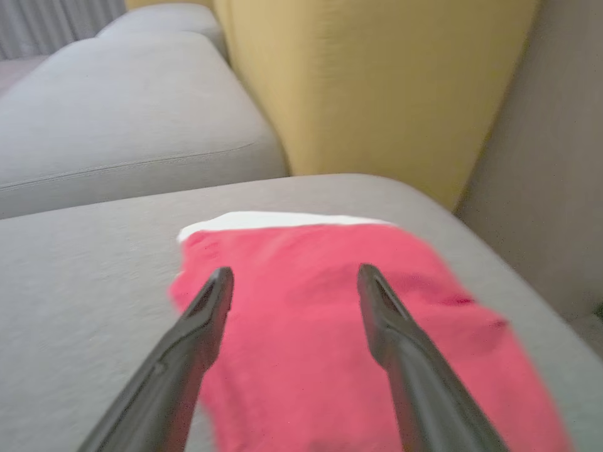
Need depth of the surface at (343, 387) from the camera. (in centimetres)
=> Around 16.5 centimetres.
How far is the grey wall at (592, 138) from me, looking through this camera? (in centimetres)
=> The camera is 39.3 centimetres from the grey wall at (592, 138).
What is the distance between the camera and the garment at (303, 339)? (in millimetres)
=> Around 187 millimetres.
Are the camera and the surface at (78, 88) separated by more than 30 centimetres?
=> yes
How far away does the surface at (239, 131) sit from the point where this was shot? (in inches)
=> It's roughly 20.3 inches from the lens.
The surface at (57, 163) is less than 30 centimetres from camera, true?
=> no
